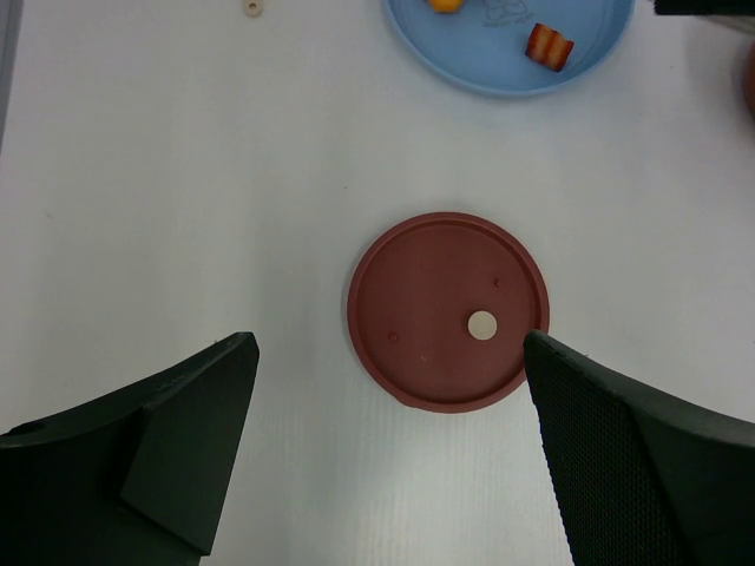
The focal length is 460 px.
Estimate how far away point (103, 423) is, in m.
0.077
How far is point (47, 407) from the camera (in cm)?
32.5
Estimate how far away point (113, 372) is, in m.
0.330
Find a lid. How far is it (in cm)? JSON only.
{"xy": [450, 295], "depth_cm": 34.0}
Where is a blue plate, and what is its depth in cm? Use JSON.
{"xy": [476, 46], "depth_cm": 36.8}
